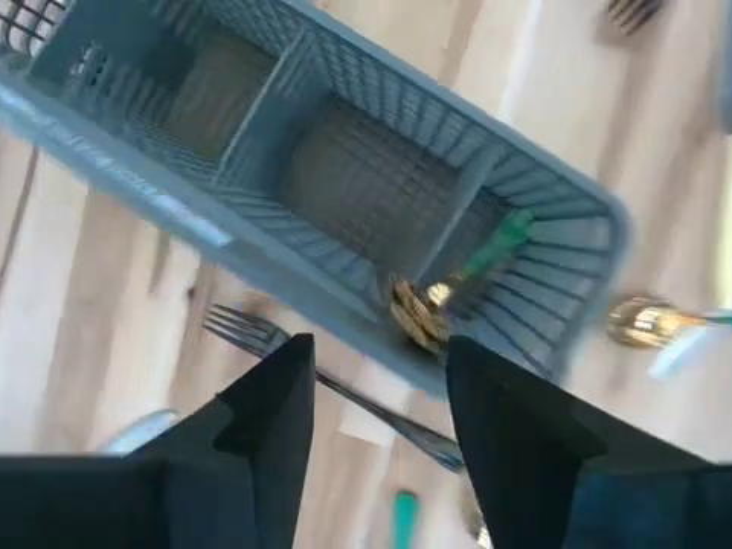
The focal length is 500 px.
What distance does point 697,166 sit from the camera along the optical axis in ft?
1.070

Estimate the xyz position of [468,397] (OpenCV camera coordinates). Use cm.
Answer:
(1.9, 2.3, 9.3)

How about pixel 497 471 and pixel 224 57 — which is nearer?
pixel 497 471

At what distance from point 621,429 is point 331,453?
31.3 cm

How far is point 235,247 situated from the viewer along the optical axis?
0.486 ft

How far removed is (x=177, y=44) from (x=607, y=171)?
11.27 inches

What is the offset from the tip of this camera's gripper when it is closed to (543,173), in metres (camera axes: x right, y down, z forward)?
(0.071, -0.062, 0.107)

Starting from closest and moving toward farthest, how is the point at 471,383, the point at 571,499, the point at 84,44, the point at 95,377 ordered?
the point at 571,499 < the point at 471,383 < the point at 84,44 < the point at 95,377

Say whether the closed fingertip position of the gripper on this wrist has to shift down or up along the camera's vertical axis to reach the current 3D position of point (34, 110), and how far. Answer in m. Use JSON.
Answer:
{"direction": "up", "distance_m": 0.068}

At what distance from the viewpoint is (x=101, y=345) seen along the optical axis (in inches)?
14.08

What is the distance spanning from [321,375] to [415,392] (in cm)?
6.7

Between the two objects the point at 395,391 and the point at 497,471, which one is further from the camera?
the point at 395,391

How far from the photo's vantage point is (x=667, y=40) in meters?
0.322

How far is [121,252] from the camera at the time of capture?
351mm

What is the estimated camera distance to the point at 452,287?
0.338 m

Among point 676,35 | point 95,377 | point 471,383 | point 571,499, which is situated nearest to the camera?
point 571,499

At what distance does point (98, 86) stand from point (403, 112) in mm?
161

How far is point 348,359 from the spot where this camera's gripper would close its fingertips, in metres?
0.244

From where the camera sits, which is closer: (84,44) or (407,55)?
(84,44)

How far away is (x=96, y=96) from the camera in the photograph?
254 mm

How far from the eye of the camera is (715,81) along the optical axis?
0.322 metres

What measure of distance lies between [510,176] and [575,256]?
0.052 m

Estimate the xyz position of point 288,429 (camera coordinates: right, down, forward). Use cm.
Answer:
(-1.2, 2.3, 7.3)

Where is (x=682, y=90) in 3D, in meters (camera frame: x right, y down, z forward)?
(0.200, -0.117, 0.324)

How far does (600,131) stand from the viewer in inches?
12.91

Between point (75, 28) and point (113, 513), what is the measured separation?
25.0 cm

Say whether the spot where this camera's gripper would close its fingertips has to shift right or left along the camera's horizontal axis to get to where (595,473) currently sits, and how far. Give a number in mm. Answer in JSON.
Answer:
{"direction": "right", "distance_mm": 22}
